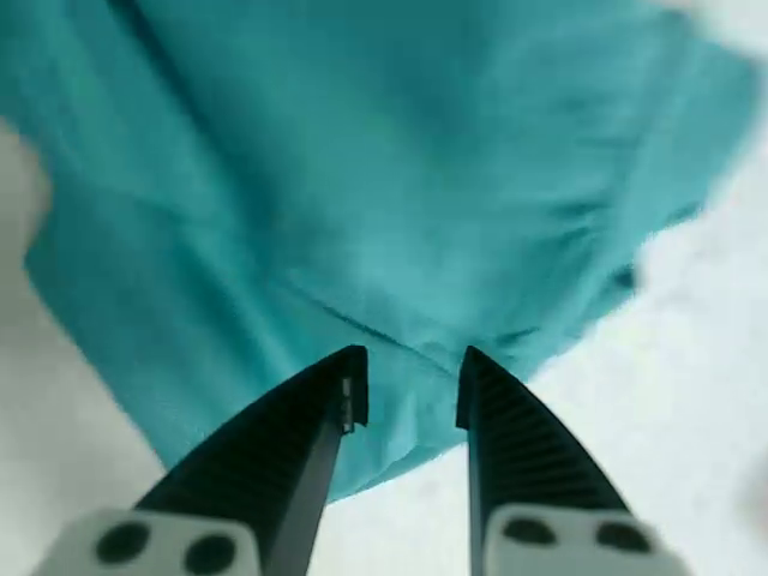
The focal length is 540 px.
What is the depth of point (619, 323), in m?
0.166
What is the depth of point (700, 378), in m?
0.172
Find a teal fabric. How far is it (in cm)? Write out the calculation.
Pixel: (361, 180)
Edges: (30, 249), (637, 249)
Size in pixels = 637 − 30 = 607 px
Physical size ≈ 17.6 cm
Depth = focal length × physical size / size in pixels = 540 × 17.6 / 607 = 15.7 cm
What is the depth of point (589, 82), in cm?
14.4
